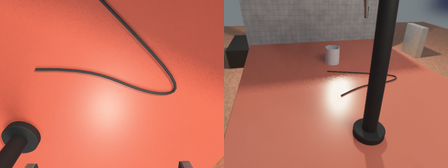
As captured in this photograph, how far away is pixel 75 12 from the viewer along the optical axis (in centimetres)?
33.7

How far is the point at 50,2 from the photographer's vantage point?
33.2 cm

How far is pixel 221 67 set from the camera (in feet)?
1.21

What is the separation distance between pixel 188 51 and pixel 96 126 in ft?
0.90

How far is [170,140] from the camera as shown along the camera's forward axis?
45.8cm

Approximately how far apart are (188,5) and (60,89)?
0.31 m

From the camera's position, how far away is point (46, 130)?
0.46m

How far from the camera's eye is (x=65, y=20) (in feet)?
1.13

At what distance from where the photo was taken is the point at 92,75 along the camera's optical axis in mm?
390

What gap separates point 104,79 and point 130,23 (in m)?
0.13

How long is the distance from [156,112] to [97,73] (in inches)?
6.64

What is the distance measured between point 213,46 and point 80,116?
331mm

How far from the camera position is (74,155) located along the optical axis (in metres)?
0.50

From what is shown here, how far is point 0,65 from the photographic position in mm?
391

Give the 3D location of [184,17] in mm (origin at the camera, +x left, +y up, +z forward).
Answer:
(-136, 125, 330)

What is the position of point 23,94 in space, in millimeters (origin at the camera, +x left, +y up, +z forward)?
(203, -25, 420)

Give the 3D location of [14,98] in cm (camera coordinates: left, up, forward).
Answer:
(22.7, -3.5, 42.6)
